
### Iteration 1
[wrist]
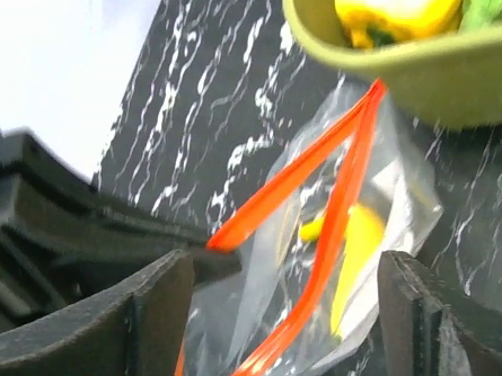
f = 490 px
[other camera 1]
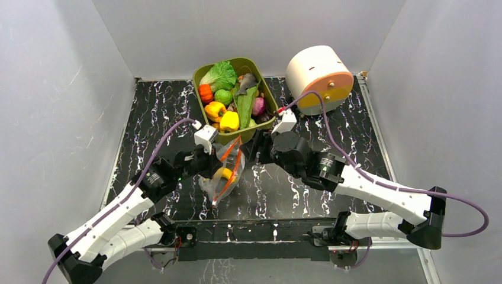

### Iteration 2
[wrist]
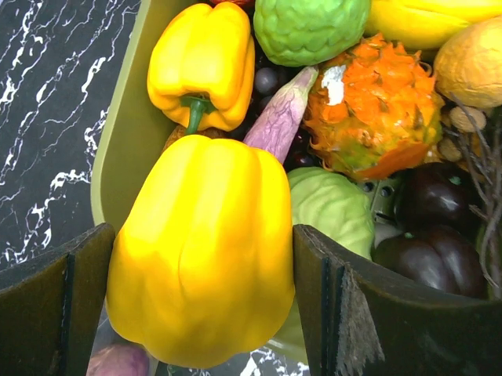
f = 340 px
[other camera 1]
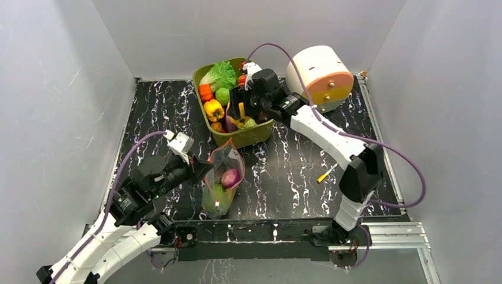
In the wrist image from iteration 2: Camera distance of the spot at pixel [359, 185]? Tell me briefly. Roughly 32.0cm.
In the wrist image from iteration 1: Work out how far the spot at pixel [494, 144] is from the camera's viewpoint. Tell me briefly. Maybe 37.4cm.
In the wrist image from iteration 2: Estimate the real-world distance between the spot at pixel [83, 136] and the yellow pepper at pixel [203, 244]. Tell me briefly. Approximately 37.4cm.
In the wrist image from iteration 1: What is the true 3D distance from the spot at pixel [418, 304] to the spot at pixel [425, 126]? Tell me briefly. Close to 35.2cm.
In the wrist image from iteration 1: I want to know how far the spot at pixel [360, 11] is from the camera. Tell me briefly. Looks like 27.6cm.
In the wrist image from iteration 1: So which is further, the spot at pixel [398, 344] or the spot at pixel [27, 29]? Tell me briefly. The spot at pixel [27, 29], by depth.
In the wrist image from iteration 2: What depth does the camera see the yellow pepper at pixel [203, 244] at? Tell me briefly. The depth is 11.0cm.
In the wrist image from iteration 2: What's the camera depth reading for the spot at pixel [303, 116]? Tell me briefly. Its depth is about 26.7cm.
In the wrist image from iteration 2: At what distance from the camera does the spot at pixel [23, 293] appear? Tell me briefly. Maybe 7.4cm.
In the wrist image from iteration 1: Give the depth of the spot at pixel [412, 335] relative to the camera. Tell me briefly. The camera is 9.8cm from the spot at pixel [412, 335].
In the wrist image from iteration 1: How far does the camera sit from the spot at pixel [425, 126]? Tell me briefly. The camera is 41.6cm from the spot at pixel [425, 126].
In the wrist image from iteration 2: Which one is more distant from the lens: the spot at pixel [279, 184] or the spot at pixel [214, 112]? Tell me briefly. That would be the spot at pixel [214, 112].
